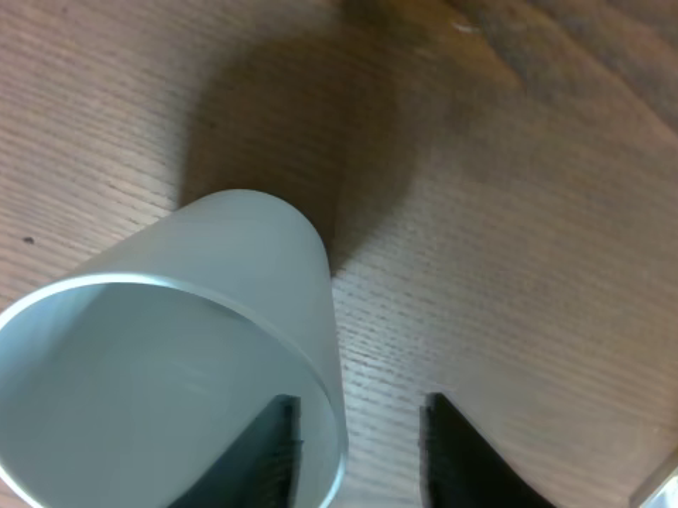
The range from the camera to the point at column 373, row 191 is 0.16 m.
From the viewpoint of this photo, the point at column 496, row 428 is 0.20 m away.
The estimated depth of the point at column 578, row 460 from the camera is 0.21 m.
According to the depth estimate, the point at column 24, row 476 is 0.09 m from the camera.
